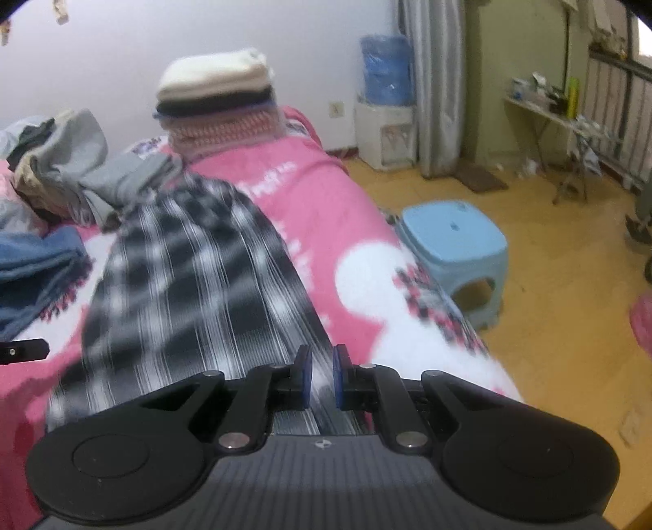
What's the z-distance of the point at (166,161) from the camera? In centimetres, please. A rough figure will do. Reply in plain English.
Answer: Estimated at 49 centimetres.
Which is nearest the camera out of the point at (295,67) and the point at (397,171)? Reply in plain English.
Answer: the point at (295,67)
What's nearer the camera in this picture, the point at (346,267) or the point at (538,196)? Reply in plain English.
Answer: Pretty sure it's the point at (346,267).
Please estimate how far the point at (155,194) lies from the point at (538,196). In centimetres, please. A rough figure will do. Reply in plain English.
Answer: 165 centimetres
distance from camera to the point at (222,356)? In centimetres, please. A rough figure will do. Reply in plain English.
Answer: 20 centimetres from the camera.
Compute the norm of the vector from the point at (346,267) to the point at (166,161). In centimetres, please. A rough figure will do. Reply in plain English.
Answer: Somewhere around 45 centimetres.
